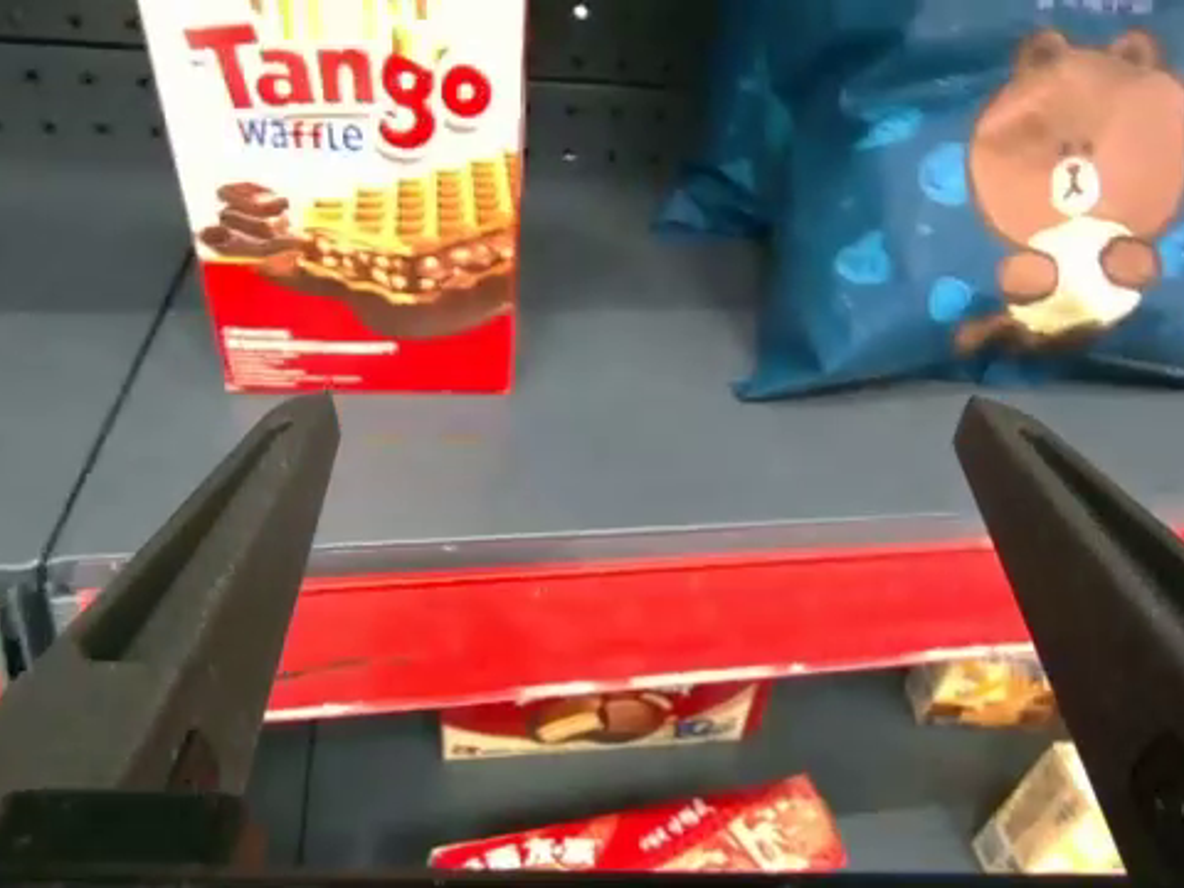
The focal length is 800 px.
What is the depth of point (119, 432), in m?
0.247
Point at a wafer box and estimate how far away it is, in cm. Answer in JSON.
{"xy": [344, 186], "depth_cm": 23.1}
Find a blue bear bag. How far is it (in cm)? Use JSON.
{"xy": [995, 198], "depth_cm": 26.3}
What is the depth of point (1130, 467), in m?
0.279
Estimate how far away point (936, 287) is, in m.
0.264
